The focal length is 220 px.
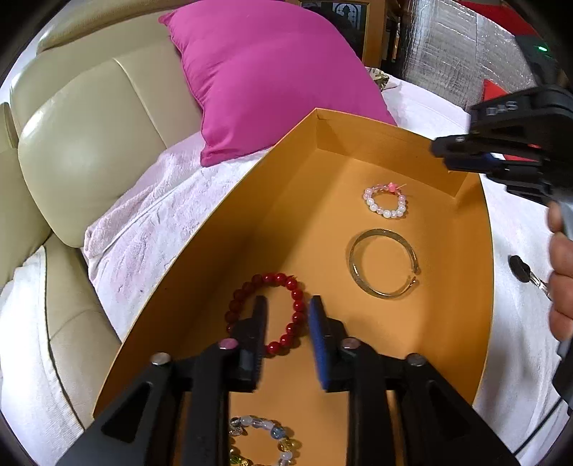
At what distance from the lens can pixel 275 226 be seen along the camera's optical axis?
0.195 m

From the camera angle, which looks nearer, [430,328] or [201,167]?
[430,328]

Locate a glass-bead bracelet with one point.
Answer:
[265, 437]

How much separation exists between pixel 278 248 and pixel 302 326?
66 millimetres

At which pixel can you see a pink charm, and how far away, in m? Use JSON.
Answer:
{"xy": [385, 201], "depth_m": 0.205}

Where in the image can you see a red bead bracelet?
(283,298)

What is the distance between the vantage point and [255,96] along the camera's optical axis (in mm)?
223

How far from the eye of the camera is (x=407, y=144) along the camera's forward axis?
0.199m

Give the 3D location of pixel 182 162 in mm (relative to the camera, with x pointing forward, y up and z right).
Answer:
(260, 115, -142)

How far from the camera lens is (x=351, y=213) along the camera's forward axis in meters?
0.198

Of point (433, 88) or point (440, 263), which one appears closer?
point (440, 263)

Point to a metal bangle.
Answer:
(383, 265)

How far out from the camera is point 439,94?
62.9 centimetres

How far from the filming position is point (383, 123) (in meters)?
0.196

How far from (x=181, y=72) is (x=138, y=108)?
92 millimetres

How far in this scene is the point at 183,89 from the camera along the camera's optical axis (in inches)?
9.79

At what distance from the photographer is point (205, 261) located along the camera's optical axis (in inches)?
5.68

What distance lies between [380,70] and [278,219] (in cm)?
49.7

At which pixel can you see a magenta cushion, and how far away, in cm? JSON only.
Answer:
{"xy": [269, 72], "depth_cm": 21.4}

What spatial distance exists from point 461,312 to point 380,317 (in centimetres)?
7.0

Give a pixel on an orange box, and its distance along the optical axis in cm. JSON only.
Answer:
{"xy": [405, 143], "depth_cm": 20.0}

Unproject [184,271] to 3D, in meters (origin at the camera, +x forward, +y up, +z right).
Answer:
(0.128, -0.016, -0.064)

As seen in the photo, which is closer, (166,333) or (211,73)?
(166,333)
